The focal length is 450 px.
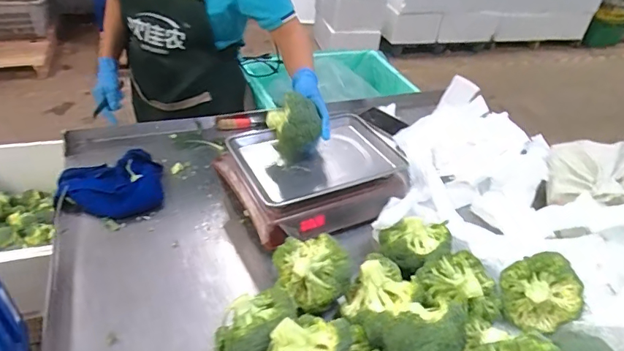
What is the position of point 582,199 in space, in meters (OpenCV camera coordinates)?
(0.515, 0.047, 0.860)

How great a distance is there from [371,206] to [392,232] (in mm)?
114

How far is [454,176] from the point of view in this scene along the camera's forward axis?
1.06m

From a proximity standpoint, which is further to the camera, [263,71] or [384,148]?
[263,71]

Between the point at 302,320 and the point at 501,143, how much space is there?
2.485 ft

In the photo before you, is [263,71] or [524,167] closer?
[524,167]

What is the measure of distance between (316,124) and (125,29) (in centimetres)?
72.3

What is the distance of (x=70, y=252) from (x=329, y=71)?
1159mm

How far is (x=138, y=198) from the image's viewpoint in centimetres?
95.5

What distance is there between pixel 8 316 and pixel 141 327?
18.8 cm

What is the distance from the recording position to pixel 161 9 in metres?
1.16

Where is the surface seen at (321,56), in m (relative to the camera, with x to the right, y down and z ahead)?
(0.036, -0.464, 1.766)

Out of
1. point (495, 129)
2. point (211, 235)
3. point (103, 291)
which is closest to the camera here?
point (103, 291)

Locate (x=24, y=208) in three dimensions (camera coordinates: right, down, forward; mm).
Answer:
(-1043, 118, 1641)

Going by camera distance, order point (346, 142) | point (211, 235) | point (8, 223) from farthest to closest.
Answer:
point (8, 223) → point (346, 142) → point (211, 235)

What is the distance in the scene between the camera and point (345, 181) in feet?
2.97

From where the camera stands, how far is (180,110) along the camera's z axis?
1.29 metres

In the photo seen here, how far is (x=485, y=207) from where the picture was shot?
102.5 cm

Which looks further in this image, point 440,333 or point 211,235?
point 211,235

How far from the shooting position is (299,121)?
888 millimetres

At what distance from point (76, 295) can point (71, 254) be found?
0.334ft

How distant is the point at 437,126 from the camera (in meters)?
1.20

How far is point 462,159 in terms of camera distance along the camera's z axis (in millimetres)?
1087
